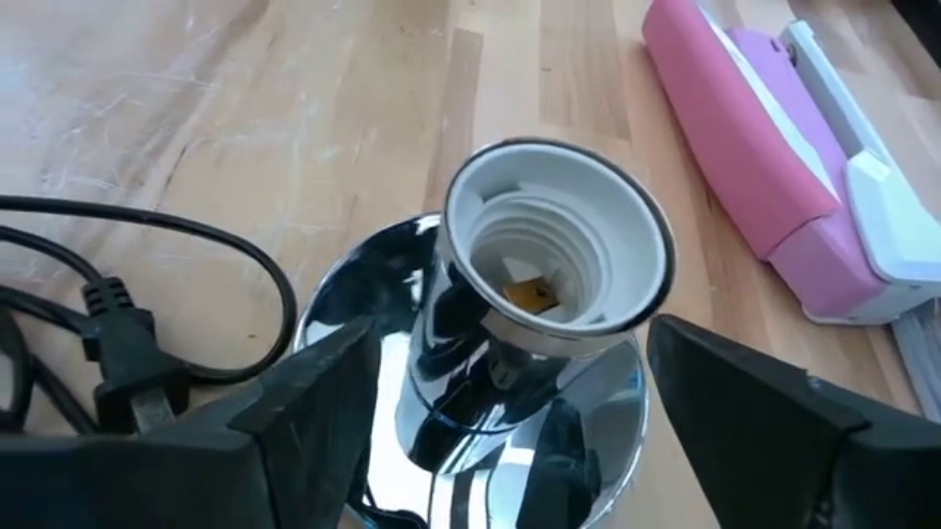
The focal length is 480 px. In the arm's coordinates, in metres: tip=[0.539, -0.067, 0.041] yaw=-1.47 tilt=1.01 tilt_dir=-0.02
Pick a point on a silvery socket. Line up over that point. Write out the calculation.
Silvery socket: pixel (552, 294)
Where the gripper would land: (515, 344)
Error right in the picture ≈ 0.005 m
Error up in the picture ≈ 0.006 m
Picture right, in the arm's axes = (cos(yaw), sin(yaw)) = (cos(-1.47), sin(-1.47)) = (0.101, -0.995)
Picture up, in the arm's axes = (-sin(yaw), cos(yaw)) = (0.995, 0.101)
Move = error right × picture right + error up × picture up = 0.005 × (0.101, -0.995) + 0.006 × (0.995, 0.101) = (0.006, -0.004) m
New position = tip + move = (0.539, -0.067) + (0.006, -0.004) = (0.545, -0.071) m
Length of the move = √(0.006² + (-0.004)²) = 0.007 m
Lined up before moving (within 0.02 m)? 0.007 < 0.02, so yes
